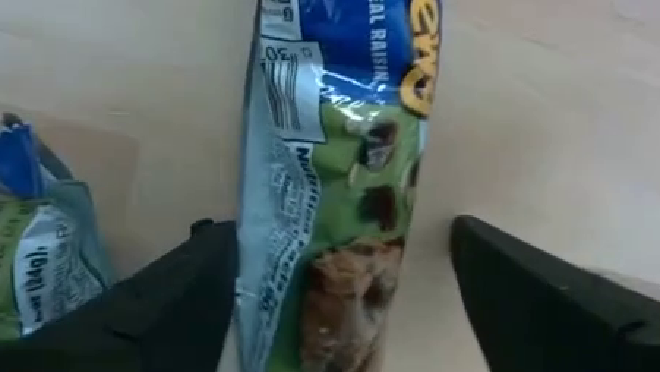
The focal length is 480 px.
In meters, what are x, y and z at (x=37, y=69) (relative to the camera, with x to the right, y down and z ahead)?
(-0.060, -0.024, 0.093)

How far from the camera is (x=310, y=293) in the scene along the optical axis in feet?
0.285

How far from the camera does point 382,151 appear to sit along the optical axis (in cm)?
8.1

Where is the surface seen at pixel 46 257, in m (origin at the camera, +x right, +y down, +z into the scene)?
(-0.047, 0.012, 0.077)

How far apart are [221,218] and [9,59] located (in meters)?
0.054

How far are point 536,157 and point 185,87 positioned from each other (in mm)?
78

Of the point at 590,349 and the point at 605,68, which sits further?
the point at 605,68

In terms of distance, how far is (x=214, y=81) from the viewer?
3.81 inches

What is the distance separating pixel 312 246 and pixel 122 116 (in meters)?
0.049

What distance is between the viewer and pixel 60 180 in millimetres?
79

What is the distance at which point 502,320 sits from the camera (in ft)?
0.292

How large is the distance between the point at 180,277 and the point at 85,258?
22 millimetres

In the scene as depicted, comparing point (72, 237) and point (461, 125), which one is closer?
point (72, 237)

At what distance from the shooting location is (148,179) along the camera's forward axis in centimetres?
10.1

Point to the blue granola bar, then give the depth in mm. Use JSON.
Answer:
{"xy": [335, 120], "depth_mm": 79}

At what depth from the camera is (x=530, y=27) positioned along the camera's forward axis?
0.327ft

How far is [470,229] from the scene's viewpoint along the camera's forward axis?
0.102 m

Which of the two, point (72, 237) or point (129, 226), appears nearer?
point (72, 237)
